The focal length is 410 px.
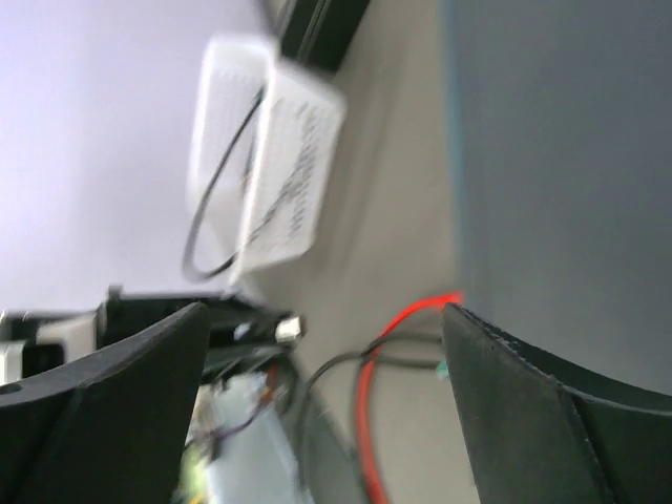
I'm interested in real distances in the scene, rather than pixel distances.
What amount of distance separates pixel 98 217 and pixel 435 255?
0.662m

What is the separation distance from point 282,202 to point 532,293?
0.309 metres

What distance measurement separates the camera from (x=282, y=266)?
609mm

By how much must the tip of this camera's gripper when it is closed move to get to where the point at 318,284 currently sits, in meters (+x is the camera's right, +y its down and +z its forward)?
(-0.017, 0.015, 0.358)

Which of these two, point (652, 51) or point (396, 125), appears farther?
point (396, 125)

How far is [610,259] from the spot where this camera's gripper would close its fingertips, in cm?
12.5

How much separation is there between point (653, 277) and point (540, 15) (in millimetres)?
142

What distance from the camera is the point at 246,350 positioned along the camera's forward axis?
26.7 cm

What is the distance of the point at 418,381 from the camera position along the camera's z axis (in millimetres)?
340

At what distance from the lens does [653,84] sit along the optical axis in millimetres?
163

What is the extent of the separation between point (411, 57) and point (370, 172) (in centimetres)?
11.1

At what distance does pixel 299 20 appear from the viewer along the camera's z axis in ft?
1.387

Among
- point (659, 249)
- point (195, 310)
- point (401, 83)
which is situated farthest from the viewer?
point (401, 83)

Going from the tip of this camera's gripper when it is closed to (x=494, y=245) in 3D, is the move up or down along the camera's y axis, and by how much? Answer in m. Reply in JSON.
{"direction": "up", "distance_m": 0.026}

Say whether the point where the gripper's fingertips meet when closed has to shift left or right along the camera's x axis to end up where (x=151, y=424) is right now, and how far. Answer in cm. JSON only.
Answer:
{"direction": "left", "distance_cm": 4.1}

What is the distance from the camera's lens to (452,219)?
0.316 meters

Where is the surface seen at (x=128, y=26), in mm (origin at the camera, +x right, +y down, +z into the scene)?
(-330, -365, 648)

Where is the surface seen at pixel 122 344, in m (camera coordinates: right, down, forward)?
(-0.053, 0.022, 0.101)

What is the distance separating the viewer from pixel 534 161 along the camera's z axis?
0.208m

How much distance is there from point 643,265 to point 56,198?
81.5 cm

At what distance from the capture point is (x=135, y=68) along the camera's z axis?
0.675 m

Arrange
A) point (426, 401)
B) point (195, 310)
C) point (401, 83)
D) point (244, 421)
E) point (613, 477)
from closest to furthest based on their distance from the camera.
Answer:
point (613, 477) → point (195, 310) → point (426, 401) → point (401, 83) → point (244, 421)

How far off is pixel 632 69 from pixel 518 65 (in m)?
0.061

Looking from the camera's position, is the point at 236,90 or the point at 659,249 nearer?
the point at 659,249

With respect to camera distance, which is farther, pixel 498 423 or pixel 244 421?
pixel 244 421

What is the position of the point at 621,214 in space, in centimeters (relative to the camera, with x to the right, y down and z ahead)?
(12.0, -1.7, 17.1)

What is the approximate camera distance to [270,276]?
0.651 metres
